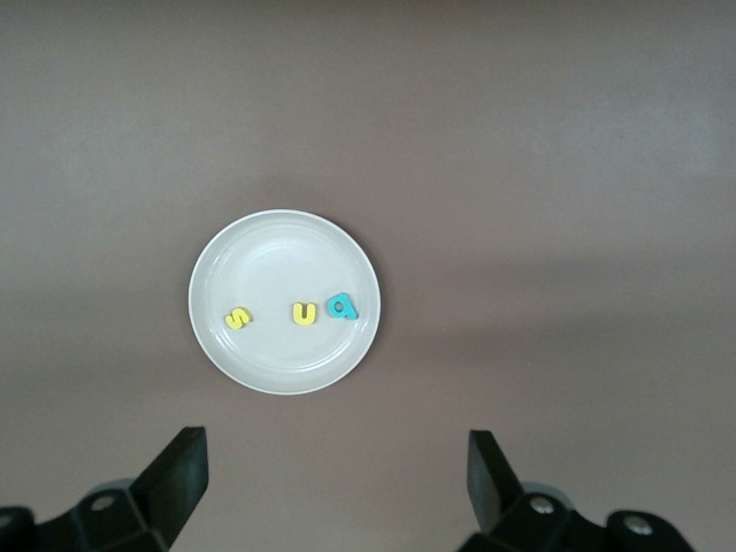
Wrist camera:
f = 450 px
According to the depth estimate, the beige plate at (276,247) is 47.4cm from the camera.
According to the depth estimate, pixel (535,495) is 10.8cm from the camera.
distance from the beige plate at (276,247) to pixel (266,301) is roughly 6.1cm
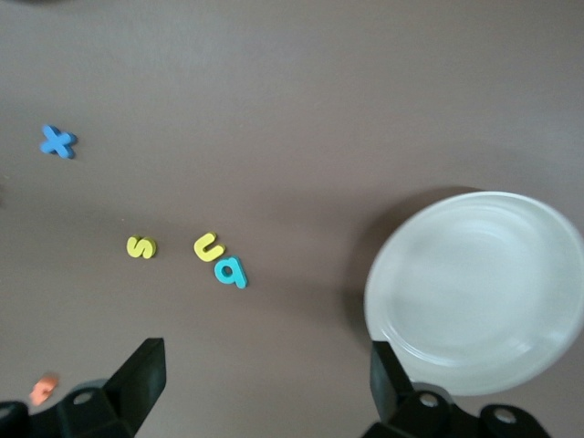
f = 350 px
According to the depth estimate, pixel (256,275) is 34.1cm from the camera.
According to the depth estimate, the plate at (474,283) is 33.4cm from the camera.
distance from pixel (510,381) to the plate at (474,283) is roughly 10.3cm
